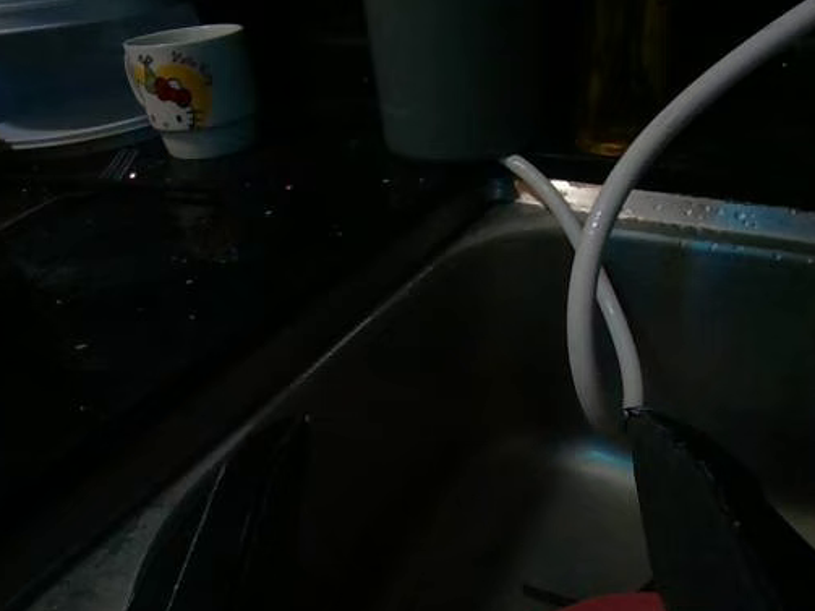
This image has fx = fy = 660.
Q1. For a 20 centimeters opening, is the white cartoon-cat mug narrow enough? Answer yes or no.
A1. Yes

Q2. If I'm looking through this camera, how far away is the white cartoon-cat mug (centimetres)? Number only.
A2. 45.6

